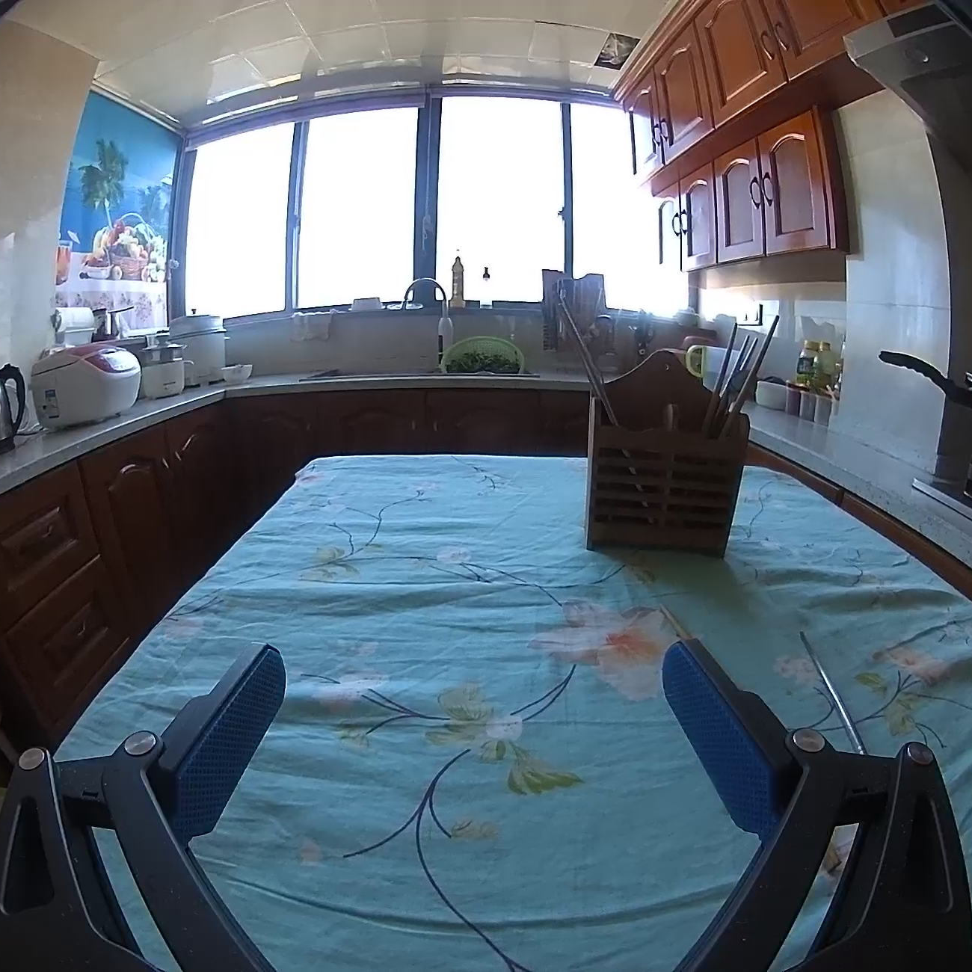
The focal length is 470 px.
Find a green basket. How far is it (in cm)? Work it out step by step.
Position in the image: (483, 356)
Edge pixels: (443, 355), (523, 355)
Size in the image = 523 - 443 = 80 px
Physical size ≈ 30.5 cm
Depth = focal length * physical size / size in the image = 470 * 30.5 / 80 = 179.2 cm
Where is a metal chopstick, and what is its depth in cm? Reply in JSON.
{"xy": [834, 694], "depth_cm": 22.2}
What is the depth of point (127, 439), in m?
0.91
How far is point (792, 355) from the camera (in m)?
1.37
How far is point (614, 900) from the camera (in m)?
0.14
